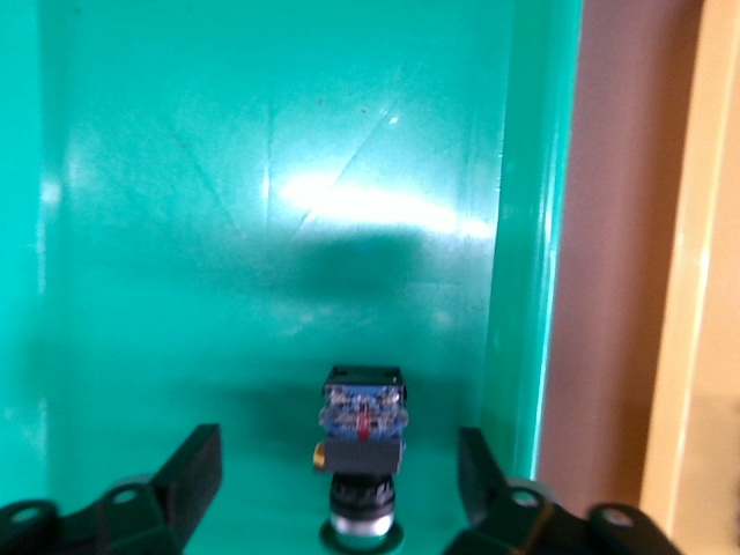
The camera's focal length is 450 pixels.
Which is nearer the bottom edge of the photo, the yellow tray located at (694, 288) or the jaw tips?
The jaw tips
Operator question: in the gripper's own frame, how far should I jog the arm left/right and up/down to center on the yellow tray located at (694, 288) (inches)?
5.7 inches to the right / 2.1 inches up
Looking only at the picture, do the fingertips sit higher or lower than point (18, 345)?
Lower
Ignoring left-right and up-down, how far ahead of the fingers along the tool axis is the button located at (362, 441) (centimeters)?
2.2 centimeters
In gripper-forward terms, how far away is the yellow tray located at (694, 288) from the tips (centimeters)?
2.4 centimeters
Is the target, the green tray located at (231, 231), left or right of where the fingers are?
Left
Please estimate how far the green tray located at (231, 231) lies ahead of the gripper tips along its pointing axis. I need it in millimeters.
54 millimeters
